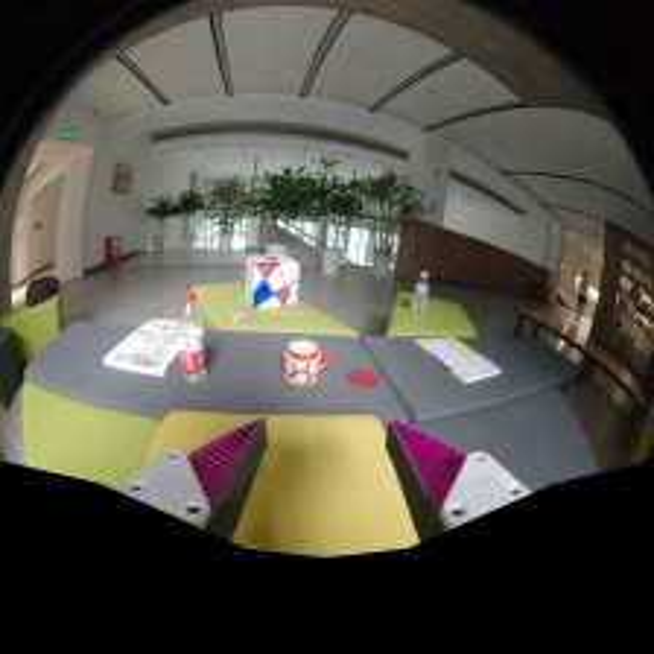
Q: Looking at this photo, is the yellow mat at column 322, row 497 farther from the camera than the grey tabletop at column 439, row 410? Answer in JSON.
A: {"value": false}
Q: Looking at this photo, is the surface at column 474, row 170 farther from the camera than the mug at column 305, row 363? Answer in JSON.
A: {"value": true}
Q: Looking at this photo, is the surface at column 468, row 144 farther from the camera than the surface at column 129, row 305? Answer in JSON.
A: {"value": true}
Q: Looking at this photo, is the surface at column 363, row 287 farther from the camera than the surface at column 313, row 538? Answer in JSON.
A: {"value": true}
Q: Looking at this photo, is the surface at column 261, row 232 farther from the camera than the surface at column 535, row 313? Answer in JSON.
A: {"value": true}
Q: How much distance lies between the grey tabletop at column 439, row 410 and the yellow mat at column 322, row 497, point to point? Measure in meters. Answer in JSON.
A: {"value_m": 0.41}
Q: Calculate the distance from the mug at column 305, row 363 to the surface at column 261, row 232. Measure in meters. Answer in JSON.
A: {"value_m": 4.49}
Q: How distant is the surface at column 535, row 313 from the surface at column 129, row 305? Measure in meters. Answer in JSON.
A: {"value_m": 4.32}
